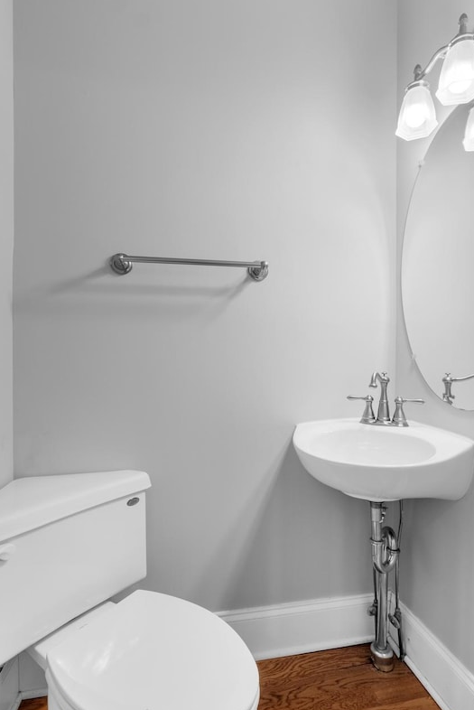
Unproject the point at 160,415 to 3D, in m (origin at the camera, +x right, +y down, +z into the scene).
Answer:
(-0.24, 0.20, 1.46)

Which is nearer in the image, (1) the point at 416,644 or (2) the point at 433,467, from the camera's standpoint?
(2) the point at 433,467

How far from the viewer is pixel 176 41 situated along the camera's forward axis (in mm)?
1448

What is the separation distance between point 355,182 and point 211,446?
105cm

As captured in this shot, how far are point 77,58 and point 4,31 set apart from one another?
189 mm

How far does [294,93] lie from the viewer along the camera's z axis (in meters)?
1.54

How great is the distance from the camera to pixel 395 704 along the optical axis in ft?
4.35

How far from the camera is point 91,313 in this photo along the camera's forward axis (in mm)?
1404

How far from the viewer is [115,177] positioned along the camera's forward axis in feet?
4.63

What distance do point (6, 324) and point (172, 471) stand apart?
66cm

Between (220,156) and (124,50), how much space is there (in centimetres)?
42

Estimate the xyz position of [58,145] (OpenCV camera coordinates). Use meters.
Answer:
(-0.53, -0.62, 1.37)

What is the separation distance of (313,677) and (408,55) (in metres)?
2.11

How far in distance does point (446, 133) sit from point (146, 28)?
0.98 metres

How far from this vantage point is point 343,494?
5.28 ft

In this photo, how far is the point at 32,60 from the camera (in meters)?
1.35

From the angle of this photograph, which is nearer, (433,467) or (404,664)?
(433,467)

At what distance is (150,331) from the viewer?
1445 millimetres

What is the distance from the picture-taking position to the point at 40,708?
4.38 ft

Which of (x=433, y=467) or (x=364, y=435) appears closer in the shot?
(x=433, y=467)

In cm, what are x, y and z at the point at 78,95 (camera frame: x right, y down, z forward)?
(-47, -78, 138)
